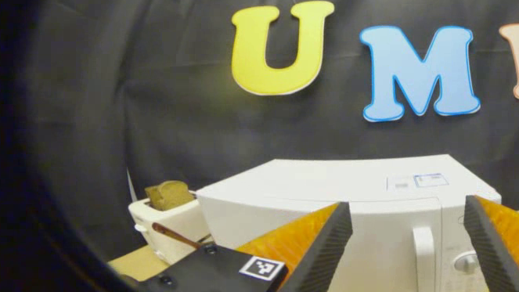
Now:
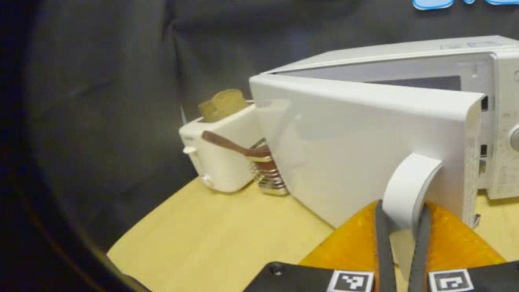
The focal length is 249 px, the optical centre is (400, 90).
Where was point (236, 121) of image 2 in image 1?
[183, 214]
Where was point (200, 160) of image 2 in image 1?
[151, 238]
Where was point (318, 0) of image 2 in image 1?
[270, 99]
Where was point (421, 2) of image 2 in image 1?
[371, 114]
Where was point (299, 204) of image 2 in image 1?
out of view
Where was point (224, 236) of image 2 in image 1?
out of view
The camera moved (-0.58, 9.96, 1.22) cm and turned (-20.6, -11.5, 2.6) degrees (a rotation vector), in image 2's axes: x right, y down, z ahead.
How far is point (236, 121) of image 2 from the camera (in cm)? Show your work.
In image 1: (183, 214)
Lens distortion: too large to triangulate
Estimated depth ≈ 46.5 cm
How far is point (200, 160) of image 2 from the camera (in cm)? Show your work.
In image 1: (151, 238)
Lens distortion: too large to triangulate
Estimated depth ≈ 38.5 cm
